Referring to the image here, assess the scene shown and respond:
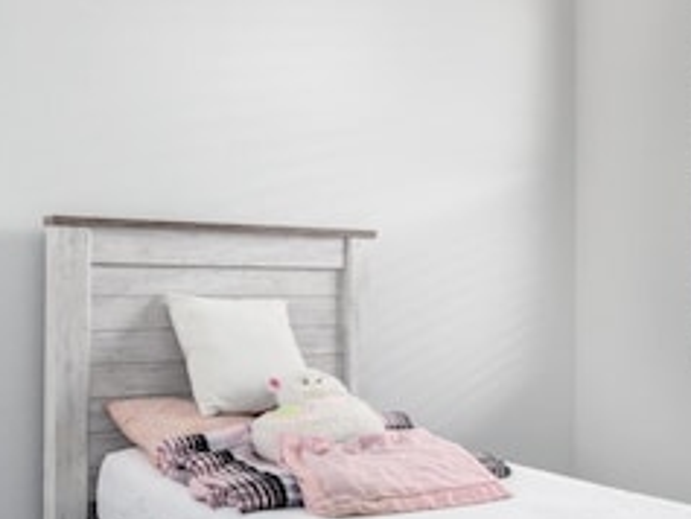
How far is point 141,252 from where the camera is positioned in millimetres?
2581

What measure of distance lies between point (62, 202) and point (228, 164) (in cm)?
51

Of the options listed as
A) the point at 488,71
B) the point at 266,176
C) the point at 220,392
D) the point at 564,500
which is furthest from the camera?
the point at 488,71

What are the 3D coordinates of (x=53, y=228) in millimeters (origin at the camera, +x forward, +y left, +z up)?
(2451, 726, 75)

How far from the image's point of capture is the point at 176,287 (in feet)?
8.66

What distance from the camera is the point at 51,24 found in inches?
101

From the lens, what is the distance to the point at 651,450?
3.36m

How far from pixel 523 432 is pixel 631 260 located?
0.71 m

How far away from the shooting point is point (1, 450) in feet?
8.18

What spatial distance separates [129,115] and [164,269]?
436 mm

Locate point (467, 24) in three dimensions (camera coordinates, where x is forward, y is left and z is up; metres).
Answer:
(3.41, -0.42, 0.80)

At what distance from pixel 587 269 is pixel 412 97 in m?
0.94

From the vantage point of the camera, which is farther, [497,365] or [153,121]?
[497,365]

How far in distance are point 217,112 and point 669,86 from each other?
1.54 meters

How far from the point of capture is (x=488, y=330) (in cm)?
341

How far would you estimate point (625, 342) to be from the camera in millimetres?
3460

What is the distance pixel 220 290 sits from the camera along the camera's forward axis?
8.92 ft

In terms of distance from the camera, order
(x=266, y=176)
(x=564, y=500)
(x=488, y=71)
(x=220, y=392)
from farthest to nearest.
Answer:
(x=488, y=71), (x=266, y=176), (x=220, y=392), (x=564, y=500)

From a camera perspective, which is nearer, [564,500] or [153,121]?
[564,500]

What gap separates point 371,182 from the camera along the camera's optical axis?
316cm

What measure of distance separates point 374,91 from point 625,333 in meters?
1.22

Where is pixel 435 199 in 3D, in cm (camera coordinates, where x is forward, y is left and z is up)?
(331, -30, 20)

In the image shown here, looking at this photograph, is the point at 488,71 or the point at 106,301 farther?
the point at 488,71
